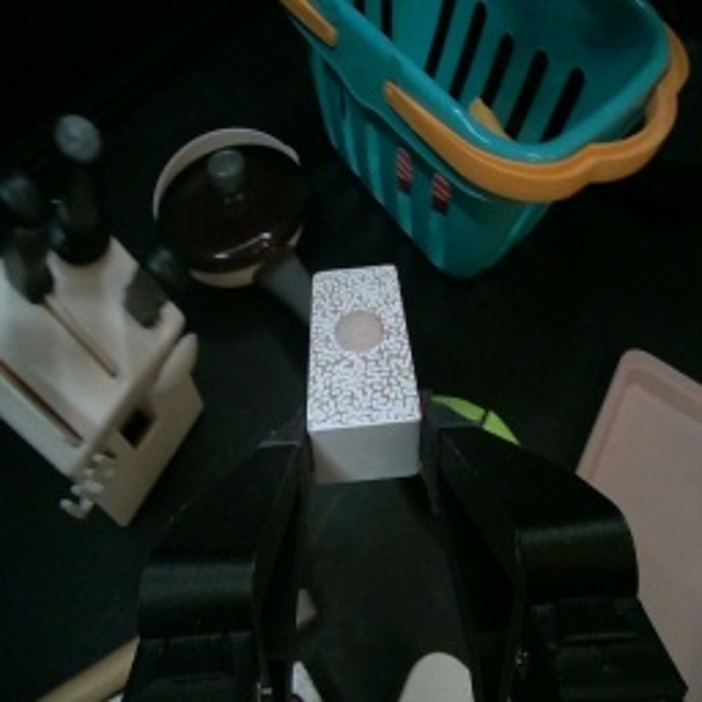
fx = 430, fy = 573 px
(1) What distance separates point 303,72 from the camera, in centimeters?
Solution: Looks like 44.0 centimeters.
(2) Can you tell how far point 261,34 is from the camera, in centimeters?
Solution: It's 46.6 centimeters away.
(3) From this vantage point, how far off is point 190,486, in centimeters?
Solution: Looks like 27.5 centimeters.
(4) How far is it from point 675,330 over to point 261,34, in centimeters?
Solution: Estimated: 45.0 centimeters.
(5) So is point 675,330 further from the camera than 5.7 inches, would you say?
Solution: Yes.
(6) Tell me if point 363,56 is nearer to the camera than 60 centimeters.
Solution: Yes.
